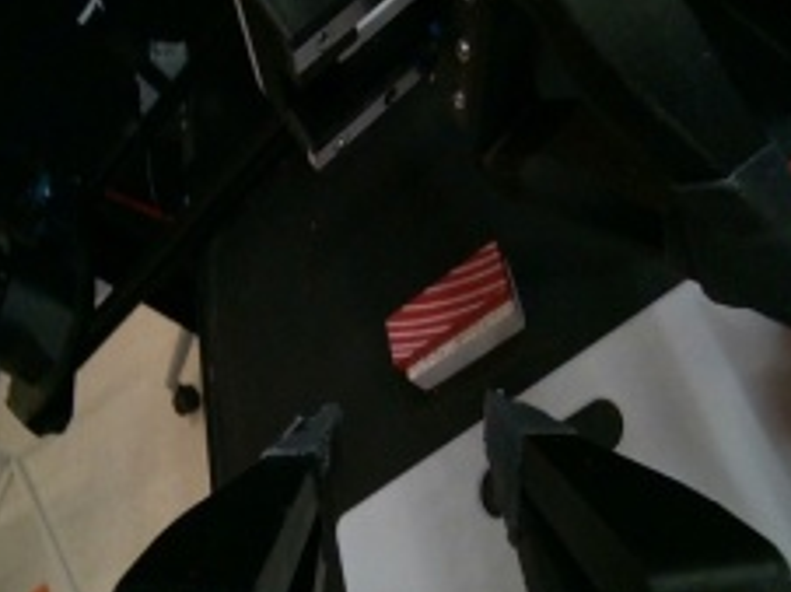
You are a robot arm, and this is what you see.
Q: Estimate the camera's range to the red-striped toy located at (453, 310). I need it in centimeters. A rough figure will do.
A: 31 cm
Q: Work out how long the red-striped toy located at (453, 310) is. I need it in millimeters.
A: 76 mm
